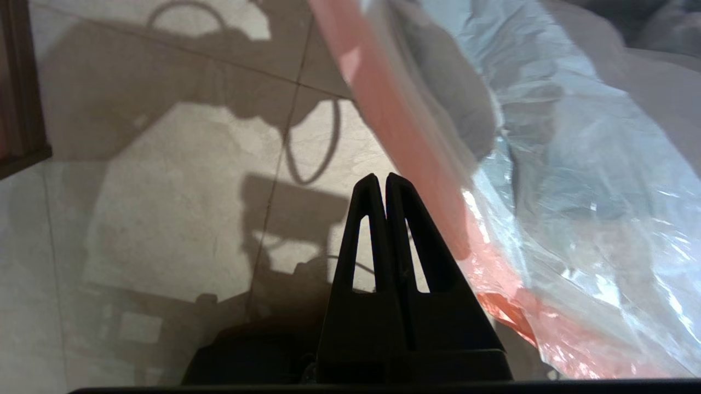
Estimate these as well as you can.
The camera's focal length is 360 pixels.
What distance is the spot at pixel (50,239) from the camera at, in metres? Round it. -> 0.54 metres
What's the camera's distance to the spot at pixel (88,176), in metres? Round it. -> 0.49 metres
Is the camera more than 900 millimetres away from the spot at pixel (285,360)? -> no
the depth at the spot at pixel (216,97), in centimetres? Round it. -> 44 centimetres
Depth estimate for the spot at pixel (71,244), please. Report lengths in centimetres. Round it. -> 54 centimetres
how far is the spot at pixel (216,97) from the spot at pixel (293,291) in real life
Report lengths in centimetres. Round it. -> 32 centimetres
